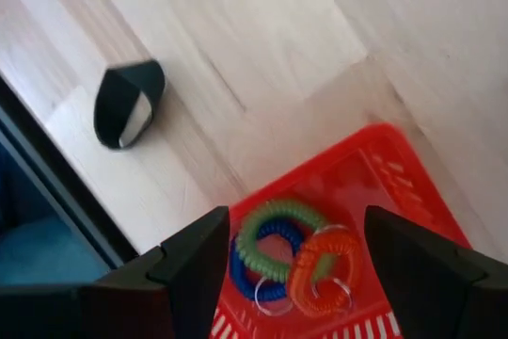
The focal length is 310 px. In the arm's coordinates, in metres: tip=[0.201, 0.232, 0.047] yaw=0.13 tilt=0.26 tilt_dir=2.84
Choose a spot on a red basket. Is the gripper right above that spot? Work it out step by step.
Red basket: pixel (366, 172)
Where the gripper would land: (318, 177)
Offset right in the picture ≈ 0.024 m
Offset up in the picture ≈ 0.004 m
Picture right, in the arm's axes = (cos(yaw), sin(yaw)) = (cos(0.13), sin(0.13)) = (0.992, 0.130)
Picture up, in the arm's axes = (-sin(yaw), cos(yaw)) = (-0.130, 0.992)
Move = offset right · picture right + offset up · picture up = 0.024 · (0.992, 0.130) + 0.004 · (-0.130, 0.992) = (0.023, 0.007) m
Target = tip + move = (0.201, 0.232) + (0.023, 0.007) = (0.224, 0.239) m
Length of the move = √(0.023² + 0.007²) = 0.024 m
Lined up (within 0.02 m)? 0.024 ≥ 0.02, so no
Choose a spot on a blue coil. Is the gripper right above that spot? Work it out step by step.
Blue coil: pixel (278, 226)
Where the gripper would land: (318, 177)
Offset right in the picture ≈ -0.019 m
Offset up in the picture ≈ -0.026 m
Picture right, in the arm's axes = (cos(yaw), sin(yaw)) = (cos(0.13), sin(0.13)) = (0.992, 0.130)
Picture up, in the arm's axes = (-sin(yaw), cos(yaw)) = (-0.130, 0.992)
Move = offset right · picture right + offset up · picture up = -0.019 · (0.992, 0.130) + (-0.026) · (-0.130, 0.992) = (-0.015, -0.028) m
Target = tip + move = (0.201, 0.232) + (-0.015, -0.028) = (0.186, 0.204) m
Length of the move = √((-0.015)² + (-0.028)²) = 0.032 m
Lined up (within 0.02 m)? 0.032 ≥ 0.02, so no
